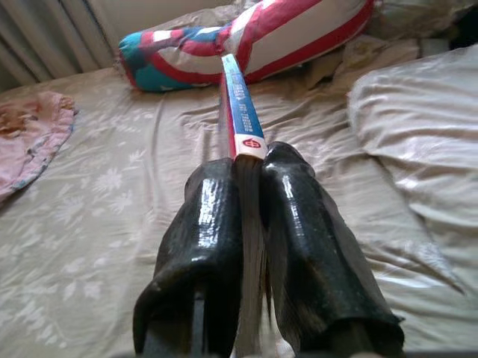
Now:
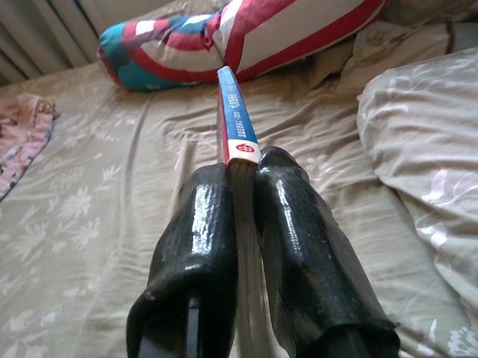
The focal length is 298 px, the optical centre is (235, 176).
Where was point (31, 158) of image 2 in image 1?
[59, 146]
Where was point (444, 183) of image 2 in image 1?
[415, 145]
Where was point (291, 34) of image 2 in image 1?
[292, 43]
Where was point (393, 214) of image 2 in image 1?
[378, 178]
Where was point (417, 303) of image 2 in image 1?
[397, 232]
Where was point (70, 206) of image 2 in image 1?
[103, 182]
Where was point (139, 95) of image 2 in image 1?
[153, 95]
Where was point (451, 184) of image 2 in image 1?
[419, 146]
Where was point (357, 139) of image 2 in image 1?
[347, 126]
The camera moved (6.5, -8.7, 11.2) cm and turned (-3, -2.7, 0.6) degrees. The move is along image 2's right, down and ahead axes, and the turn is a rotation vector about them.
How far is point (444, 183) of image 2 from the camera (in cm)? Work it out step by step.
In image 1: (415, 145)
Lens distortion: small
Without the rotation = (415, 145) rotated by (3, 2.7, -0.6) degrees = (436, 126)
Parallax in y = 126 − 183 = -57 px
Pixels from centre = 126 − 176 = -50 px
Depth = (focal length × move down − pixels from centre × move ahead) / parallax = (298 × (-8.7) − (-50) × 11.2) / (-57) = (-2592.6 − (-560)) / (-57) = -2032.6 / (-57) = 35.7 cm
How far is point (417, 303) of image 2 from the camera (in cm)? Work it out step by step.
In image 1: (397, 232)
Lens distortion: small
Without the rotation = (397, 232) rotated by (3, 2.7, -0.6) degrees = (415, 215)
Parallax in y = 215 − 303 = -88 px
Pixels from centre = 215 − 176 = 39 px
Depth = (focal length × move down − pixels from centre × move ahead) / parallax = (298 × (-8.7) − 39 × 11.2) / (-88) = (-2592.6 − 436.8) / (-88) = -3029.4 / (-88) = 34.4 cm
